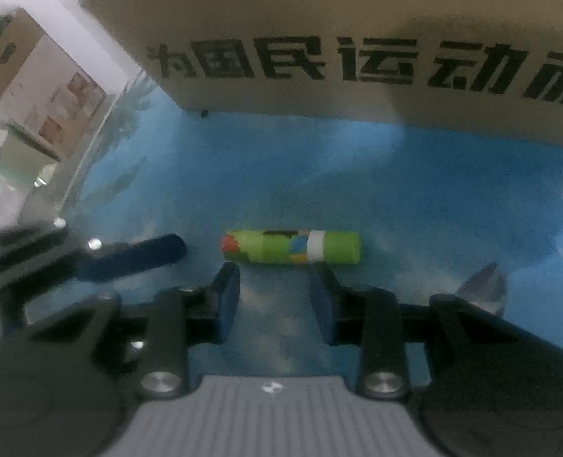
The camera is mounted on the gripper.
- How far is the blue bench @ column 418, row 196 from me, looking through this camera?
- The blue bench @ column 418, row 196 lies at roughly 6.8 inches from the camera.
- Which has more distance from the camera: the green tube @ column 291, row 247 or the point at column 505, row 394?
- From the camera's viewpoint, the farther of the point at column 505, row 394 and the green tube @ column 291, row 247 is the green tube @ column 291, row 247.
- What distance separates the point at column 228, row 239 from the camera?
- The camera is separated from the point at column 228, row 239 by 7.3 inches.
- how about the point at column 399, row 242, is it farther than 14 inches from the camera
Return a boolean.
- False
- Find the depth of the point at column 521, row 142.
- The z-distance from the camera to the point at column 521, row 142 is 6.2 inches.
- Of the two, the point at column 41, row 211 and the point at column 212, row 170, which is closest to the camera?
- Out of the point at column 41, row 211 and the point at column 212, row 170, closest to the camera is the point at column 212, row 170.
- Is the camera more than 4.4 inches away from the point at column 145, row 435? Return a boolean.
- False
